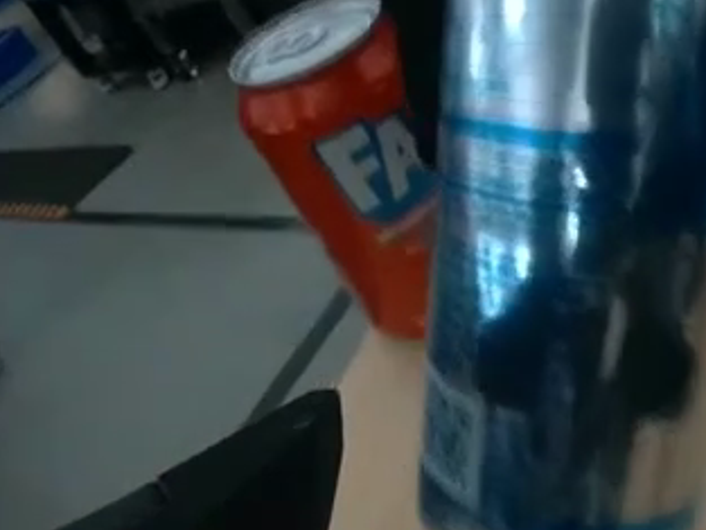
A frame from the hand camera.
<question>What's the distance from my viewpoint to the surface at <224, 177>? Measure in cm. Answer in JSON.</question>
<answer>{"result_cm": 287.2}</answer>
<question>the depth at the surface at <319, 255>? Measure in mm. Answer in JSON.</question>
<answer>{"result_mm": 2233}</answer>
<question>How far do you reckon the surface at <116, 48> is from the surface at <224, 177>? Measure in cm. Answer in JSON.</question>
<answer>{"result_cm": 143.3}</answer>
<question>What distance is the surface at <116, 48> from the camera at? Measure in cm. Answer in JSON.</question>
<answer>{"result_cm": 389.9}</answer>
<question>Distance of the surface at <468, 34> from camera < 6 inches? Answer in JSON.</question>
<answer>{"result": true}</answer>
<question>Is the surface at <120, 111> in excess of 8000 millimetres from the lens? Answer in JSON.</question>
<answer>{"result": false}</answer>
